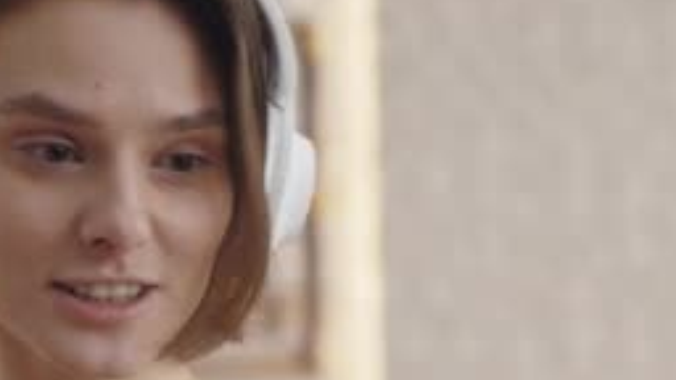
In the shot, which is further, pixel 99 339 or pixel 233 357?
pixel 233 357

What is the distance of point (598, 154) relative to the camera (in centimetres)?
301

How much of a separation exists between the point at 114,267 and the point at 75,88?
84 millimetres

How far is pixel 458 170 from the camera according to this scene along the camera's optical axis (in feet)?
9.90

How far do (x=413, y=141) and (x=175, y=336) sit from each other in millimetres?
2048

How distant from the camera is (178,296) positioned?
3.05 feet

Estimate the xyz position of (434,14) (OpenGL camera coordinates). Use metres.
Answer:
(0.15, 0.27, -3.06)

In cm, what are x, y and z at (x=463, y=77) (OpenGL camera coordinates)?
(19, 17, -304)

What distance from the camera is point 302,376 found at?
304 cm

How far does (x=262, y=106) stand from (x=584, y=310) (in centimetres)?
207

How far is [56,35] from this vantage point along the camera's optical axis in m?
0.92

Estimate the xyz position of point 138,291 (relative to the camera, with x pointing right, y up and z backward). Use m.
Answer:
(-0.09, -0.05, -0.92)

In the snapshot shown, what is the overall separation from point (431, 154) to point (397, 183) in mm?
68

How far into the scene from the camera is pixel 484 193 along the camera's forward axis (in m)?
3.01

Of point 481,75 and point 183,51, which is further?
point 481,75

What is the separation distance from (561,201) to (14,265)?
213cm

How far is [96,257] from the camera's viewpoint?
0.90 meters

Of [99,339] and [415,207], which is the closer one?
[99,339]

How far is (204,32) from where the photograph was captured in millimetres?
950

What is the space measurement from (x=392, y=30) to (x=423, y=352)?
49cm

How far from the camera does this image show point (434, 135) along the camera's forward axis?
3.02 meters
